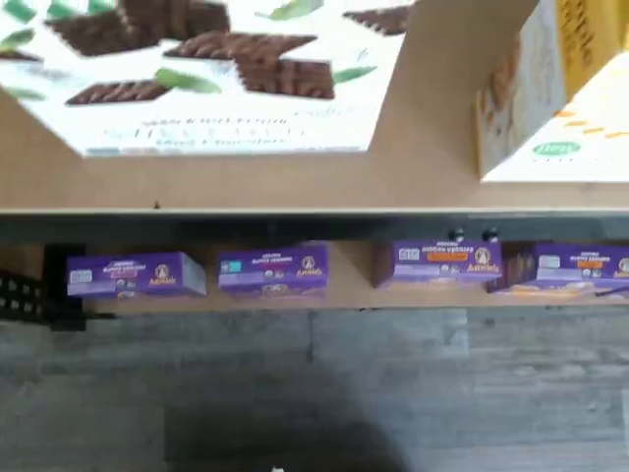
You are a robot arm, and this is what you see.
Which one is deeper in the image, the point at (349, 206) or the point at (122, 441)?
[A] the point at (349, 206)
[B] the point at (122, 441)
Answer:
[B]
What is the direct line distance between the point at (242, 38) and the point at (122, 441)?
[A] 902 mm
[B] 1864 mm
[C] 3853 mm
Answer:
[A]
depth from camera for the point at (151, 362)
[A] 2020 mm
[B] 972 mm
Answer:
[B]
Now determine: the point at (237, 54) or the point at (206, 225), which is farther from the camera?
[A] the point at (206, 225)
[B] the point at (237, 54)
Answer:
[A]
